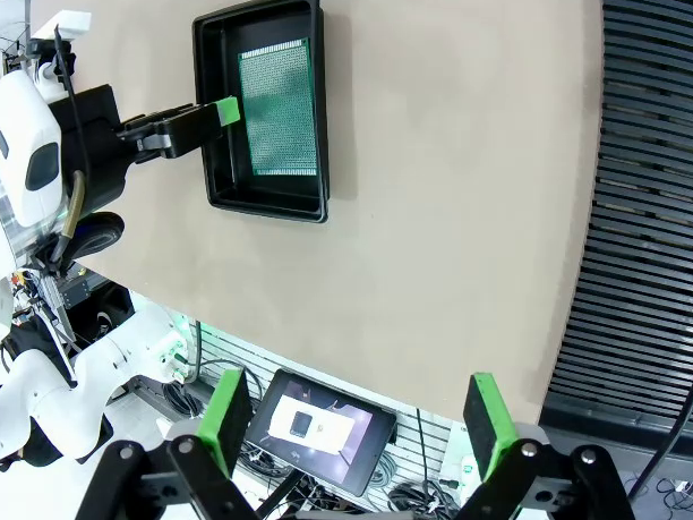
Measured from the camera, the closer of pixel (504, 85) and the screen at (324, 428) is pixel (504, 85).
Relative to the camera, pixel (475, 50) sits at a depth of 245 millimetres.
Pixel (338, 197) lies at roughly 352 millimetres from the camera.
Pixel (155, 182) lies at roughly 479 millimetres from the camera.
Between pixel (323, 77) and pixel (254, 377), the one that comes first in depth is pixel (323, 77).
The segment joining pixel (323, 77) and the screen at (324, 428) has a length of 555 millimetres.
Measured from the camera, pixel (665, 471) is 232 millimetres away.
Pixel (338, 197) and pixel (504, 85) are 170 millimetres apart.
